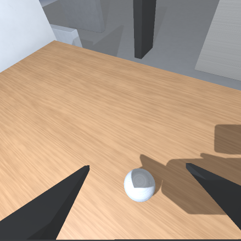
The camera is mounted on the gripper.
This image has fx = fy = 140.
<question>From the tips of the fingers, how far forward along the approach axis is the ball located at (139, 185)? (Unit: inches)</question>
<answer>1.8</answer>
